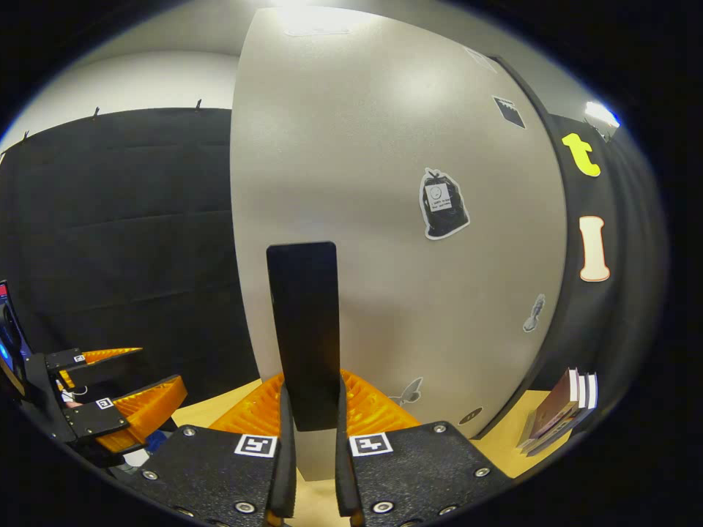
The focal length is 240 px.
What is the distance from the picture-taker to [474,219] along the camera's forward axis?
154 mm

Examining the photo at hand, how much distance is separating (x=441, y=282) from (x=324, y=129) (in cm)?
14.4

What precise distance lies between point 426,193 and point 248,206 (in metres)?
0.117

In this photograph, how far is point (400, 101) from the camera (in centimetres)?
13.7

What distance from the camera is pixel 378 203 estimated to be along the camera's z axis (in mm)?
150

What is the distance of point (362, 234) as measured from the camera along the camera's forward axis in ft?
0.495

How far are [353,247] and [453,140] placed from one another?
0.126 m

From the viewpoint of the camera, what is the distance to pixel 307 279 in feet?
0.387

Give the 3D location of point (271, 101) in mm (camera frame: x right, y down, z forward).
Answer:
(-50, -132, 121)

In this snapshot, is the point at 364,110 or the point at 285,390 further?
the point at 364,110

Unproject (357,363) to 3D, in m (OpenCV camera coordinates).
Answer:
(0.007, 0.084, 0.160)

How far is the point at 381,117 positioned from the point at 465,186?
0.083 meters

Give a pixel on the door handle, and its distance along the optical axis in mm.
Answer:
(304, 329), 121 mm

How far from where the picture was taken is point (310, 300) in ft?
0.392

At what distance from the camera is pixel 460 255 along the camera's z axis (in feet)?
0.510

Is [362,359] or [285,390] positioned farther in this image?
[362,359]

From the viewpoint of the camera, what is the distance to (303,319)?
12.0cm
